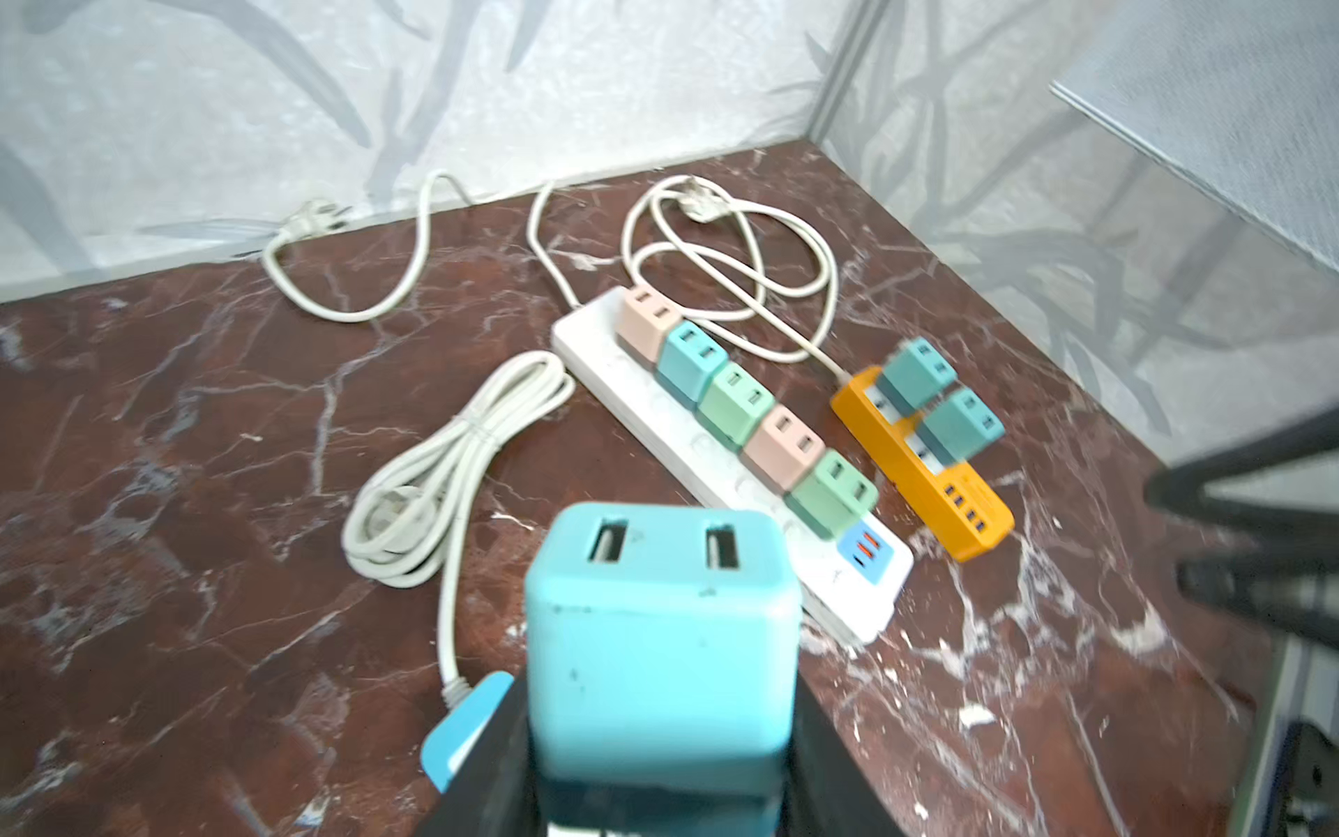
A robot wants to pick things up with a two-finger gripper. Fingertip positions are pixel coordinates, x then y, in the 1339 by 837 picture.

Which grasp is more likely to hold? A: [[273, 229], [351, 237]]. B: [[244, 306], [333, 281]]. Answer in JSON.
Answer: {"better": "B", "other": "misses"}

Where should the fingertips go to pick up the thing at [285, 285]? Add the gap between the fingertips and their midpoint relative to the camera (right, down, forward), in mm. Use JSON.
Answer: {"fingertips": [[271, 315], [320, 284]], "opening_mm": 39, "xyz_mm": [-277, -82, 350]}

